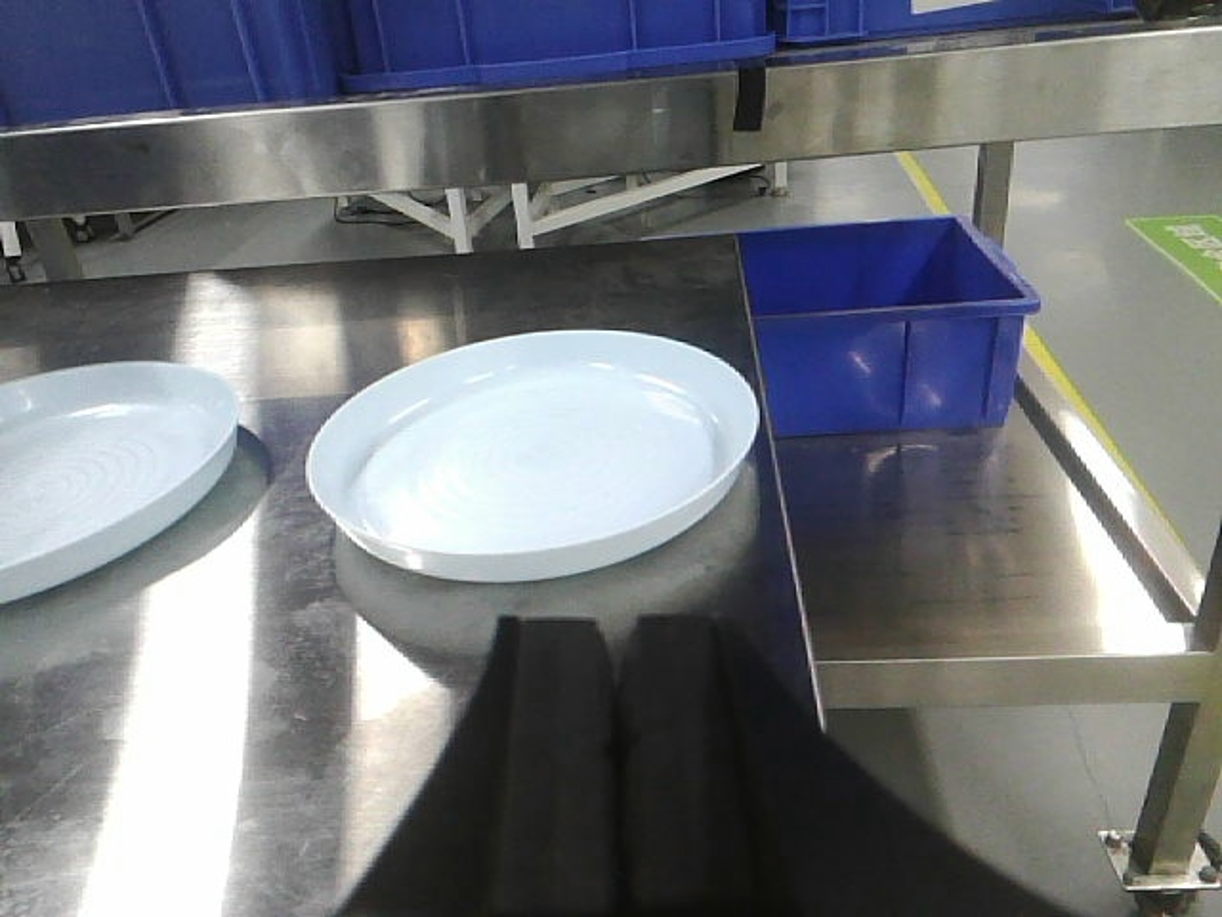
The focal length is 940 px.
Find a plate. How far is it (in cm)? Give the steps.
Location: (548, 453)
Edges: (311, 488), (757, 424)
Span in the image = sqrt((757 - 311)**2 + (488 - 424)**2) = 451 px
Actual span ~ 17.3 cm
Distance from the camera = focal length * actual span / span in the image = 940 * 17.3 / 451 = 36.1 cm
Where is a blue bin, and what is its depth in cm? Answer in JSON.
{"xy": [888, 323], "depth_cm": 110.4}
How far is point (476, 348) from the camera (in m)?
0.46
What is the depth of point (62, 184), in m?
0.65
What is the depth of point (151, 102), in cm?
68.8
